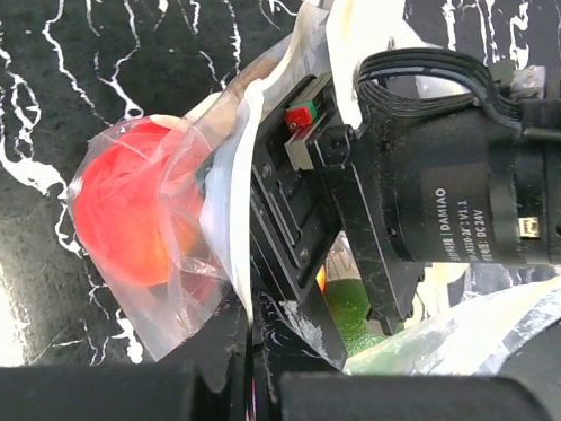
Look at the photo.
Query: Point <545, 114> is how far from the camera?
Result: approx. 12.2cm
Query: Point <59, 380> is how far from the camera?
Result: approx. 3.2cm
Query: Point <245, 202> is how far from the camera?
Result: approx. 11.5cm
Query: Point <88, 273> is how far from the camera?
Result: approx. 24.0cm
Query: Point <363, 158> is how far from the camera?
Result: approx. 13.5cm
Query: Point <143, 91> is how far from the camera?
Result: approx. 25.4cm
